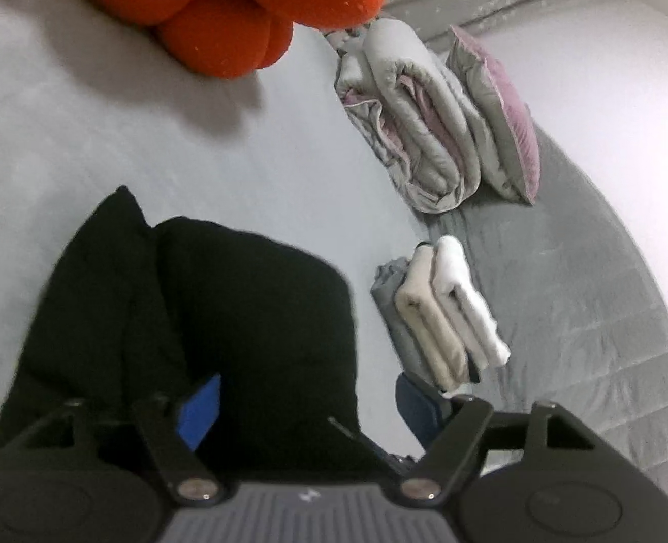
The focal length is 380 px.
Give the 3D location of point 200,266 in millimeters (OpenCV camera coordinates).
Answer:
(-69, -3, 191)

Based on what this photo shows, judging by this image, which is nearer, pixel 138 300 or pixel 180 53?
pixel 138 300

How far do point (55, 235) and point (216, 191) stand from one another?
0.15m

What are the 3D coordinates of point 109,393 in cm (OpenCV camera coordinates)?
(-9.4, 5.1, 13.6)

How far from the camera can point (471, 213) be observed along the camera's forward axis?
117.6 centimetres

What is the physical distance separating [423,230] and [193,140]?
3.044 ft

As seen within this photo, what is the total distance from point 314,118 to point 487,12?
79.31 inches

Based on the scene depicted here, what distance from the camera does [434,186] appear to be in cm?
106.1

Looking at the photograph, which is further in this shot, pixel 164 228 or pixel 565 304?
pixel 565 304

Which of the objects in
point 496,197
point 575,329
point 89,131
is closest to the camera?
point 89,131

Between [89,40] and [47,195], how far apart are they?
147mm

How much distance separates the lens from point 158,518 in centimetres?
4.6

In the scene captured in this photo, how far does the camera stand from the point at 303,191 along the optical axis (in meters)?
0.45

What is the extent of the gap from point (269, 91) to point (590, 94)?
1.67 metres

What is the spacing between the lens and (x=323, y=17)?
10.68 inches

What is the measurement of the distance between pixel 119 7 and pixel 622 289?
119.7cm

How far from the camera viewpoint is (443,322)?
20.32 inches

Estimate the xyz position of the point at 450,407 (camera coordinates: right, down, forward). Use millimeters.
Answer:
(33, 37, 98)

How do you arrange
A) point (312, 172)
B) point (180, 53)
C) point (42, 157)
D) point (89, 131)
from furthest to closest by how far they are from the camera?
point (312, 172)
point (180, 53)
point (89, 131)
point (42, 157)

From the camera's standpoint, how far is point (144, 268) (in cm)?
18.0

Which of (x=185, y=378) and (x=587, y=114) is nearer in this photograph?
(x=185, y=378)

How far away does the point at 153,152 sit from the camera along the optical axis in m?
0.24

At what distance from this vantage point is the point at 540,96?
1503mm
